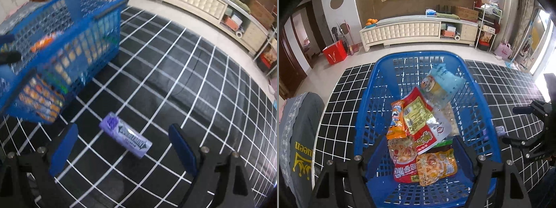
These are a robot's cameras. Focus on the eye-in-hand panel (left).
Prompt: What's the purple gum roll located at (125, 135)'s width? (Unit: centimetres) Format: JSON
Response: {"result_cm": 2.8}

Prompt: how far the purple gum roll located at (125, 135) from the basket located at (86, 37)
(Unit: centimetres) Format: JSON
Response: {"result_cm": 13.8}

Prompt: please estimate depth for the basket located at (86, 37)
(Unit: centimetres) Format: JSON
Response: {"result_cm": 14.4}

